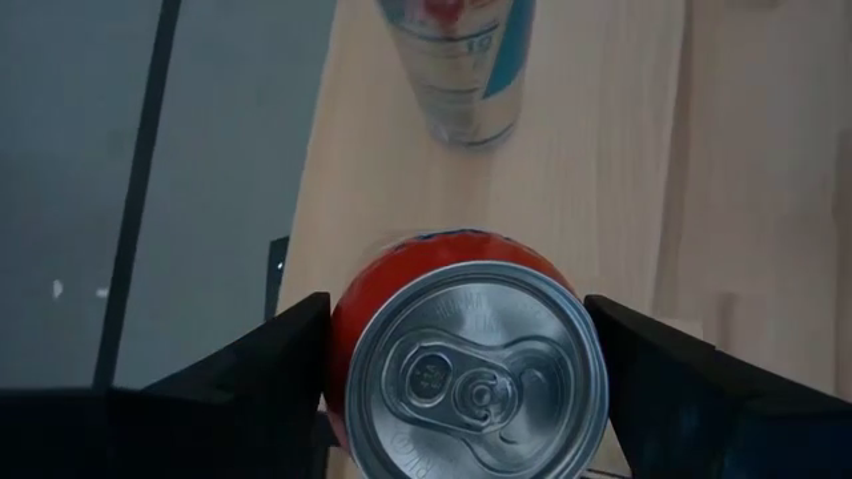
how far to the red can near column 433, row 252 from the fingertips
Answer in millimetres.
24
